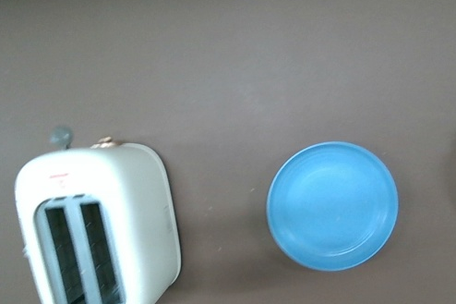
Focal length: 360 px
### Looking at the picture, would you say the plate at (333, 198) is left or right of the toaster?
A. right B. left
A

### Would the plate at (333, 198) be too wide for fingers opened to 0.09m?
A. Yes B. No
A

